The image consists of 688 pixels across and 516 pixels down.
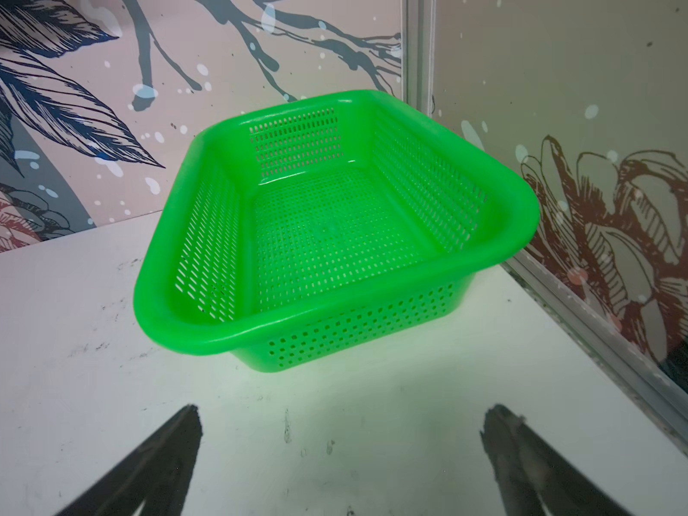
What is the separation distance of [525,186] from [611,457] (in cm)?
15.7

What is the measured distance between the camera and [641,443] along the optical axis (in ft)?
0.555

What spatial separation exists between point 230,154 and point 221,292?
0.238 metres

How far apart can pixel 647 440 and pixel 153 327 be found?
0.286 m

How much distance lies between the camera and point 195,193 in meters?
0.279

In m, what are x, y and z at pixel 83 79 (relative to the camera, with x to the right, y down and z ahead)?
(-0.353, -0.227, 0.390)

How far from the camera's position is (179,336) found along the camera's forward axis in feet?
0.479

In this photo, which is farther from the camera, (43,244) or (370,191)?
(43,244)

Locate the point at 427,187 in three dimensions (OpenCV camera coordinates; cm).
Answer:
(8.7, -6.9, 30.0)

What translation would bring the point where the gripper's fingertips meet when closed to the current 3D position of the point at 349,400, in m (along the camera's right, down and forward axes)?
(0.005, 0.047, 0.115)

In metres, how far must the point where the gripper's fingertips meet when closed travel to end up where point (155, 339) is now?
0.111

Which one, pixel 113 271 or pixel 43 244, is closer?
pixel 113 271

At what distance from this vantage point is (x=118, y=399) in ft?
0.775

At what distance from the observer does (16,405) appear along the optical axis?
9.63 inches

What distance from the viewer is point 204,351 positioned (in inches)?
5.66

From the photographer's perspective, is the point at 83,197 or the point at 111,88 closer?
the point at 111,88

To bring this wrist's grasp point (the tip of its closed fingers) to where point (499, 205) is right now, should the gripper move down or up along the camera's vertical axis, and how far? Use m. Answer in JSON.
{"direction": "up", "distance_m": 0.083}

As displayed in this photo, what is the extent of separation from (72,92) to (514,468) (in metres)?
0.589

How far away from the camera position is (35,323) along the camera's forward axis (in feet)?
1.031

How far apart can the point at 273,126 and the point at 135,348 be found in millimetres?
307

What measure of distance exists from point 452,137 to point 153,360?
1.071 feet

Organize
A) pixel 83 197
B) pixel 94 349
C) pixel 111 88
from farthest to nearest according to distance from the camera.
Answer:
pixel 83 197 > pixel 111 88 > pixel 94 349

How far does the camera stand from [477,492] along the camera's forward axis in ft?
0.540

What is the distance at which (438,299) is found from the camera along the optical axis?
0.703ft

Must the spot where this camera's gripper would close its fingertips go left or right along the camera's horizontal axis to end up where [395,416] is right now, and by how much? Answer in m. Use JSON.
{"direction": "right", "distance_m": 0.036}

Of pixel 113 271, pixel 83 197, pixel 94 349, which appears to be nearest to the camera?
pixel 94 349

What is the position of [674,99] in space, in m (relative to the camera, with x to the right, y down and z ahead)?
(0.211, -0.095, 0.183)
